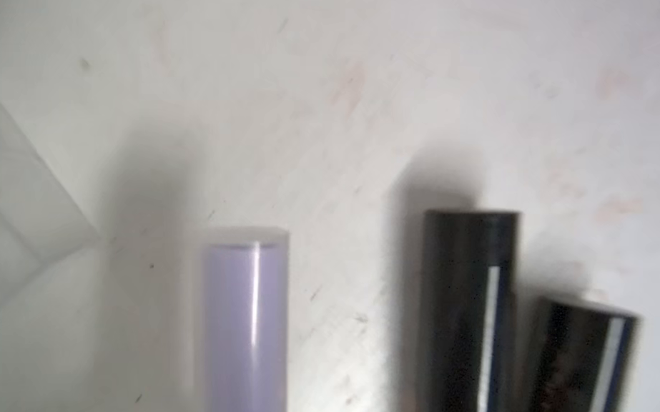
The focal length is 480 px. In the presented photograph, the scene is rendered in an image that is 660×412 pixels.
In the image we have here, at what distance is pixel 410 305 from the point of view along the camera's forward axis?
0.123 meters

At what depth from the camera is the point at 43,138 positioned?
0.102 metres

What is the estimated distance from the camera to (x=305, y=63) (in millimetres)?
114

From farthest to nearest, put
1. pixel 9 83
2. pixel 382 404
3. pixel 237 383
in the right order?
pixel 382 404, pixel 9 83, pixel 237 383

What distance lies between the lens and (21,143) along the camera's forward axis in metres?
0.101

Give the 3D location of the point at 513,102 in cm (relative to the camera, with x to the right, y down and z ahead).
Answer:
(4.2, -2.2, 12.6)

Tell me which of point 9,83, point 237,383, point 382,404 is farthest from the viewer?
point 382,404

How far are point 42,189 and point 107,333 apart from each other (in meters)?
0.035

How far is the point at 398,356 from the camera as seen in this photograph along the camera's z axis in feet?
0.406

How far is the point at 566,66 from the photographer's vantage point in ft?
0.422

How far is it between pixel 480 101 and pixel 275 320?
79mm

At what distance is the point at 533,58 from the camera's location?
0.127 meters

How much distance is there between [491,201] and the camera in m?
0.126

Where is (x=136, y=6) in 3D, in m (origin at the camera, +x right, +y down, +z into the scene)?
(-0.044, -0.042, 0.105)

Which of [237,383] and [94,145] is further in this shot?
[94,145]

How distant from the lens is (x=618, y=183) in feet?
0.438

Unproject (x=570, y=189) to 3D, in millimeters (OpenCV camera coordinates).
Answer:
(57, -3, 131)

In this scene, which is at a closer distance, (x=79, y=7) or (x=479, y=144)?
(x=79, y=7)

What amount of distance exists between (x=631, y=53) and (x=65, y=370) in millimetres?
154

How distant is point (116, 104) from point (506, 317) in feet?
0.318

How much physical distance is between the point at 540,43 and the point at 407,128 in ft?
0.119

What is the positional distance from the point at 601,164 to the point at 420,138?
0.046 m

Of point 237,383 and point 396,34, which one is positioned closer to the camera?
point 237,383
